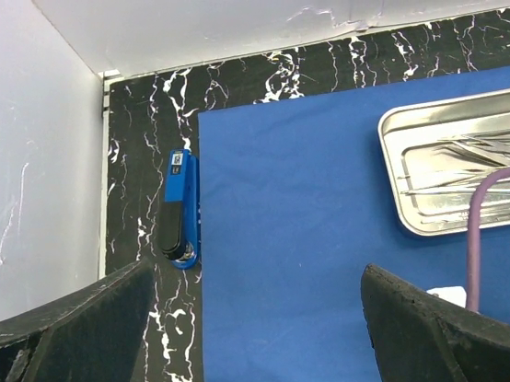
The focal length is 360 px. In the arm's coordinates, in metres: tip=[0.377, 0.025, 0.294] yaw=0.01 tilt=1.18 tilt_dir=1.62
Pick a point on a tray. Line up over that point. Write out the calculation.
Tray: at (411, 131)
Spot straight below the gripper: (285, 314)
Offset right in the picture ≈ 0.165 m
Offset up in the picture ≈ 0.225 m
Picture right, in the arm's axes = (cos(yaw), sin(yaw)) = (cos(0.01), sin(0.01)) = (1.000, 0.010)
Picture up, in the arm's axes = (-sin(yaw), cos(yaw)) = (-0.010, 1.000)
Move = offset right * picture right + offset up * picture up = 0.165 * (1.000, 0.010) + 0.225 * (-0.010, 1.000) = (0.163, 0.227) m
Target = tip + move = (0.377, 0.025) + (0.163, 0.227) = (0.540, 0.252) m
Length of the move = sqrt(0.163^2 + 0.227^2) = 0.279 m
Lined up before the move (within 0.02 m)? 0.279 >= 0.02, so no
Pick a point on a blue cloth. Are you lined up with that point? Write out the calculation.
Blue cloth: at (299, 212)
Spot straight below the gripper: (285, 314)
Offset right in the picture ≈ 0.019 m
Offset up in the picture ≈ 0.123 m
Picture right, in the arm's axes = (cos(yaw), sin(yaw)) = (cos(0.01), sin(0.01)) = (1.000, 0.010)
Picture up, in the arm's axes = (-sin(yaw), cos(yaw)) = (-0.010, 1.000)
Move = offset right * picture right + offset up * picture up = 0.019 * (1.000, 0.010) + 0.123 * (-0.010, 1.000) = (0.018, 0.123) m
Target = tip + move = (0.377, 0.025) + (0.018, 0.123) = (0.395, 0.148) m
Length of the move = sqrt(0.018^2 + 0.123^2) = 0.124 m
Lined up (within 0.02 m)? 0.124 >= 0.02, so no
